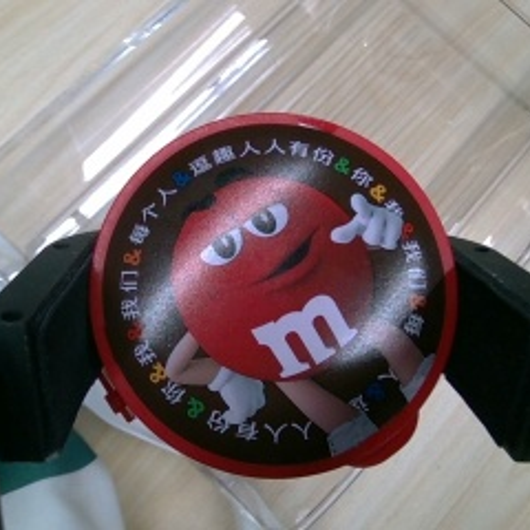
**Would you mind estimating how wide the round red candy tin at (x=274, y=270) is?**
About 5.9 centimetres.

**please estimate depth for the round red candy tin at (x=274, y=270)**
About 7.6 centimetres.

